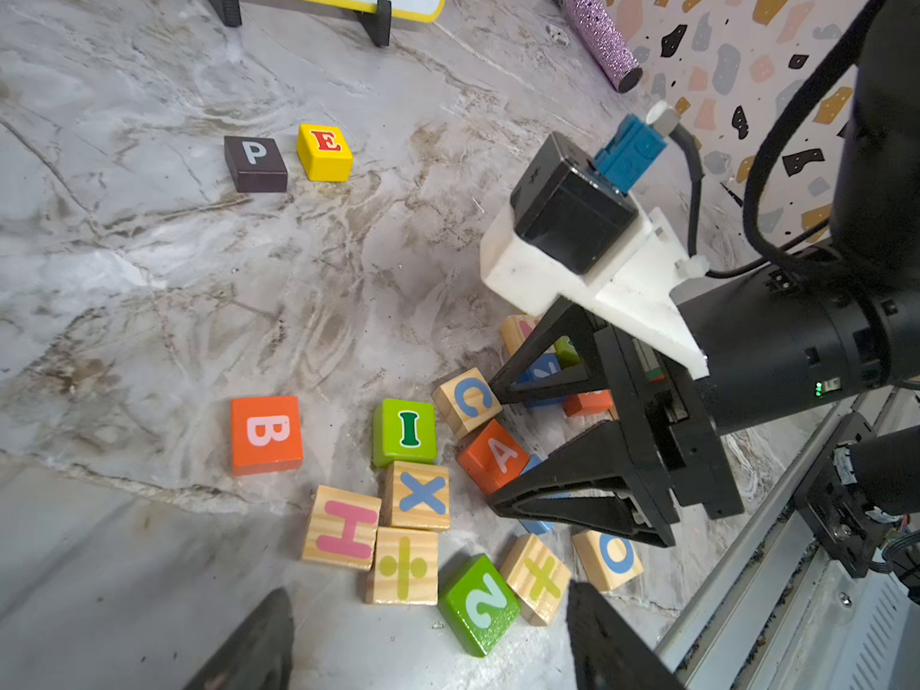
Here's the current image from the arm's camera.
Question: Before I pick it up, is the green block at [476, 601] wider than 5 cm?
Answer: No

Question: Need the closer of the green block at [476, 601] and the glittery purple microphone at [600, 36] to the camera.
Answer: The green block

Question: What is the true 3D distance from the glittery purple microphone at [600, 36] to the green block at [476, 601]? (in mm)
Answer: Approximately 729 mm

